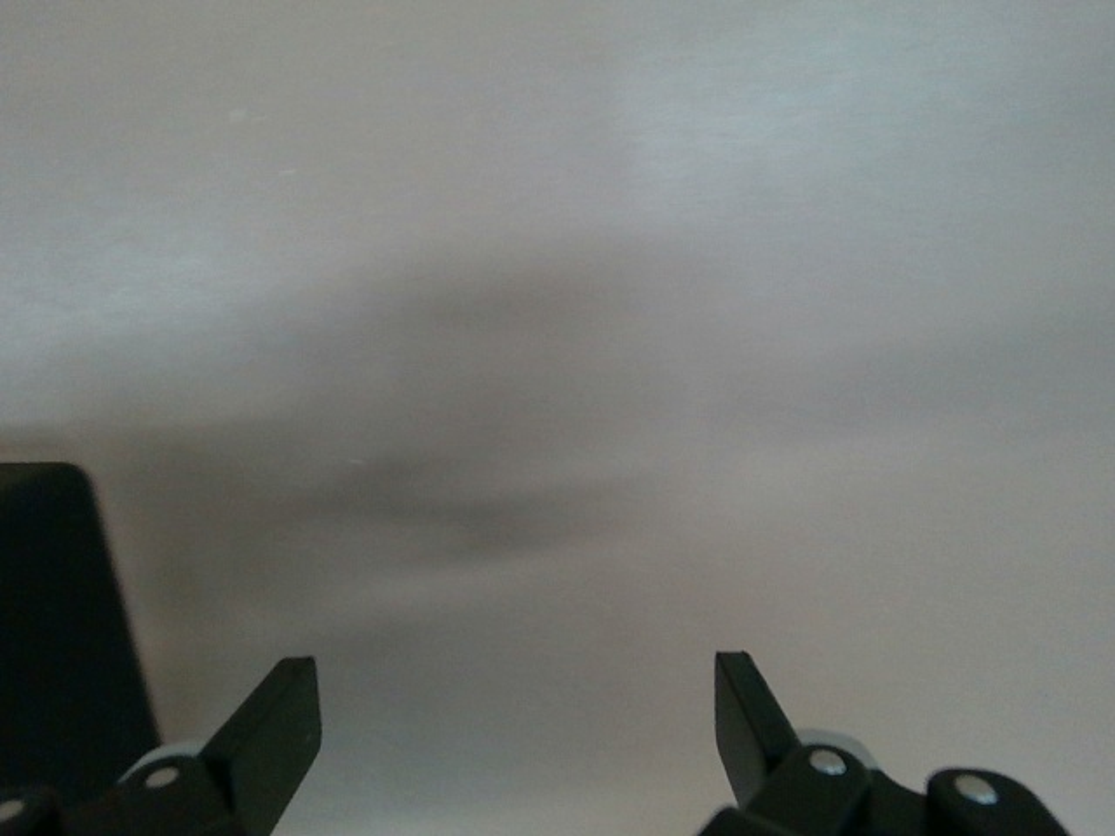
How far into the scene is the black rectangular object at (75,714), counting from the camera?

roughly 314mm

